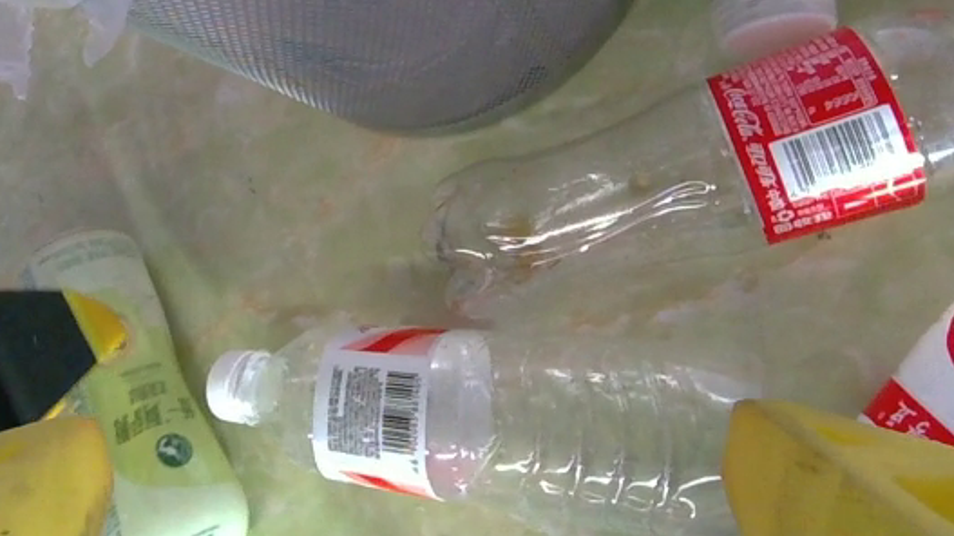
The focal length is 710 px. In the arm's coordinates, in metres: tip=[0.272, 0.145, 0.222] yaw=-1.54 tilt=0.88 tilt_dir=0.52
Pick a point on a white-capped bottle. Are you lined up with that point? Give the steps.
White-capped bottle: pixel (451, 410)
Where the gripper would land if lowered vertically: (680, 409)
Error right in the image ≈ -0.068 m
Error up in the image ≈ 0.001 m
Image right, in the arm's axes = (cos(yaw), sin(yaw)) = (cos(-1.54), sin(-1.54)) = (0.031, -1.000)
Image up, in the arm's axes = (-sin(yaw), cos(yaw)) = (1.000, 0.031)
Move = error right * image right + error up * image up = -0.068 * (0.031, -1.000) + 0.001 * (1.000, 0.031) = (-0.001, 0.068) m
Goal = tip + move = (0.272, 0.145) + (-0.001, 0.068) = (0.271, 0.213) m
Distance to move = sqrt((-0.001)^2 + 0.068^2) = 0.068 m
Lined up (within 0.02 m)? 0.068 >= 0.02, so no
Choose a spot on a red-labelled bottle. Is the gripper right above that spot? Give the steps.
Red-labelled bottle: pixel (686, 185)
Where the gripper would land if lowered vertically: (680, 409)
Error right in the image ≈ 0.017 m
Error up in the image ≈ 0.073 m
Image right, in the arm's axes = (cos(yaw), sin(yaw)) = (cos(-1.54), sin(-1.54)) = (0.031, -1.000)
Image up, in the arm's axes = (-sin(yaw), cos(yaw)) = (1.000, 0.031)
Move = error right * image right + error up * image up = 0.017 * (0.031, -1.000) + 0.073 * (1.000, 0.031) = (0.074, -0.015) m
Goal = tip + move = (0.272, 0.145) + (0.074, -0.015) = (0.346, 0.130) m
Distance to move = sqrt(0.074^2 + (-0.015)^2) = 0.076 m
Lined up (within 0.02 m)? 0.076 >= 0.02, so no
